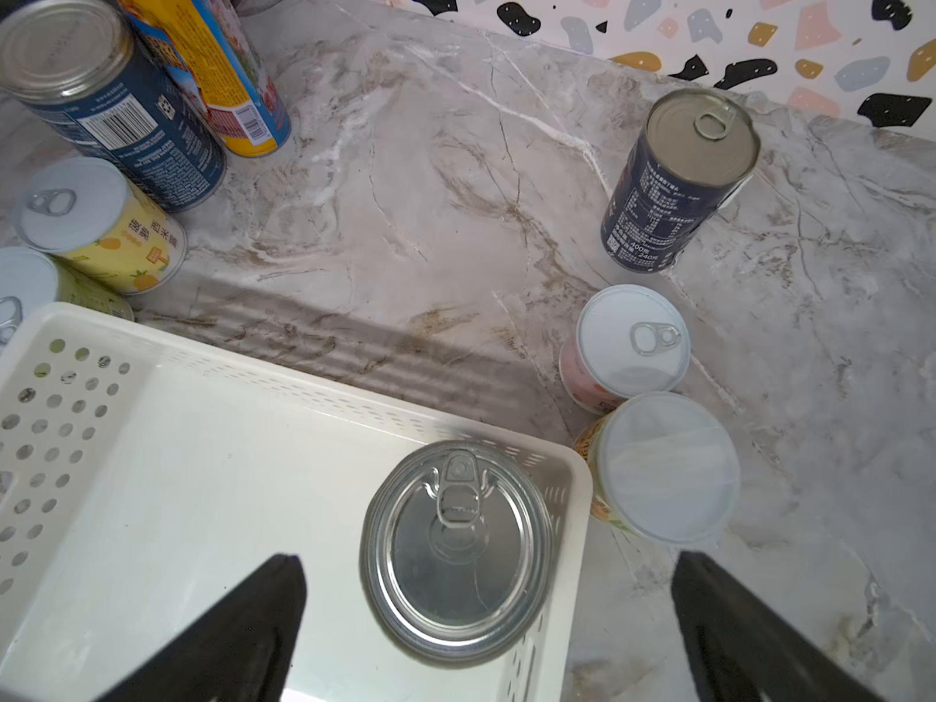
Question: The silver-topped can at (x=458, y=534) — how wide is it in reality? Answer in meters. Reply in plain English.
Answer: About 0.084m, judging by the image.

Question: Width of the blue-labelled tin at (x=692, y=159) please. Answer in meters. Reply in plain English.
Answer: Around 0.069m across.

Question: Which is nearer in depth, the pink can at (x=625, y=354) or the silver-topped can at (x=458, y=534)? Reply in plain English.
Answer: That's the silver-topped can.

